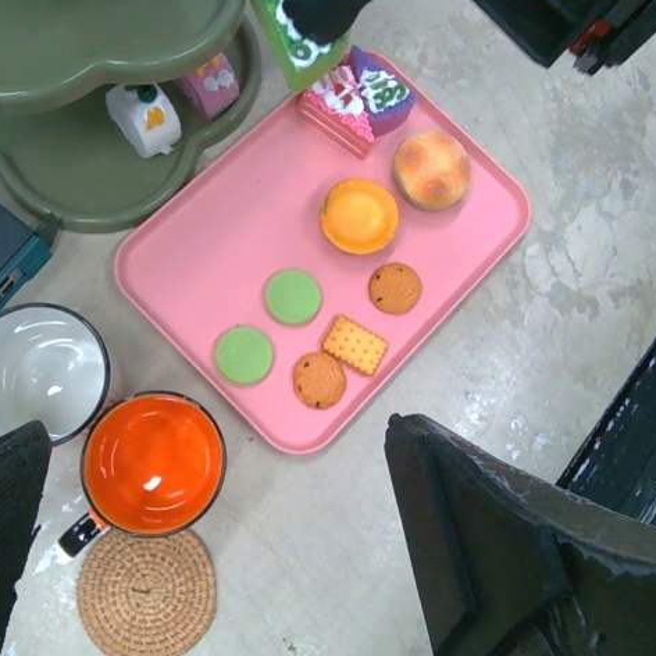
what's the side-to-side gap from the fingers to the square cracker @ 355,343
[millimeters] Answer in JSON. Positive means left.
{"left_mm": -83}
Along the gripper's pointing direction, would the square cracker @ 355,343 lie beyond a 300 millimetres advance? Answer in JSON.
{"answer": false}
From the tips of the fingers, how far forward along the approach axis is the tray @ 231,232 (millimeters)? Answer in JSON.
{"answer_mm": 301}
Which direction, left or right, aligns the end effector with the white mug? Answer in JSON.
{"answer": "left"}
what's the forward distance to the white mug from the fingertips along the gripper's pointing direction
[millimeters] Answer in JSON.
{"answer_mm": 146}
